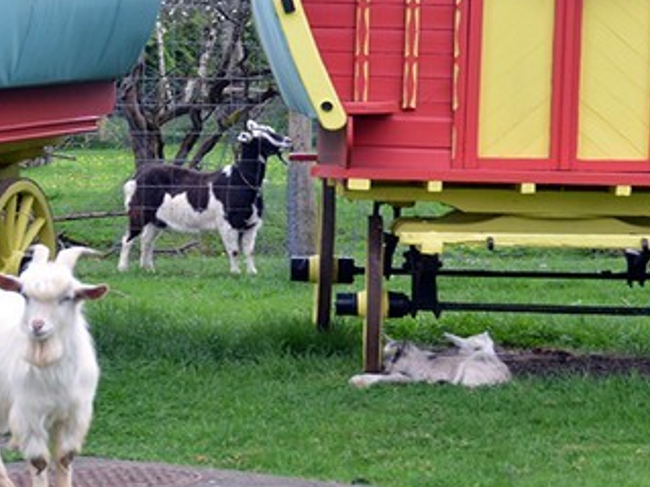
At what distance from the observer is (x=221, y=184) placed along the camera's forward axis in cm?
1666

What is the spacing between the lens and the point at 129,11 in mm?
14402

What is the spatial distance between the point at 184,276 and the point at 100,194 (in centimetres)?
549

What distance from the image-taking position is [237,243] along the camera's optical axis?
56.3 ft

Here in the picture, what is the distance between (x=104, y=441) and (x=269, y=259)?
7511 millimetres

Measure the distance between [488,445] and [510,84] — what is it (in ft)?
7.43

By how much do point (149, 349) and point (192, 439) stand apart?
251cm

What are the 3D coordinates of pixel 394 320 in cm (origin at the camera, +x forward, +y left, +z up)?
(1406, -47, -52)

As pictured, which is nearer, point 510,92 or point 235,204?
point 510,92

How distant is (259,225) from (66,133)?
10.8ft

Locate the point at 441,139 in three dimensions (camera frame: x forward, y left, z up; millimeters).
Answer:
(11432, -637, 574)

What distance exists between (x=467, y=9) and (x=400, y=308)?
187cm

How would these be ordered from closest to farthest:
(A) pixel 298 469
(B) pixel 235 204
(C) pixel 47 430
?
1. (C) pixel 47 430
2. (A) pixel 298 469
3. (B) pixel 235 204

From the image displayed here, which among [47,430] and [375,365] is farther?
[375,365]

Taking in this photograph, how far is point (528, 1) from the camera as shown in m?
11.3

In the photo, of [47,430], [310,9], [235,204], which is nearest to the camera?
[47,430]

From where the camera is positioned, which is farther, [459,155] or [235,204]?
[235,204]

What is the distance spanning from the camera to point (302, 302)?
15.1 meters

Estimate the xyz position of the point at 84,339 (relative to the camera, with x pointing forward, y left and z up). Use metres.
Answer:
(8.06, 0.94, -0.38)

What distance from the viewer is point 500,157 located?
37.5 feet

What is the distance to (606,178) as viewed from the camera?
11303 mm

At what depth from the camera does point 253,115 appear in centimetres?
2052

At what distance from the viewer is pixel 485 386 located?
1159cm
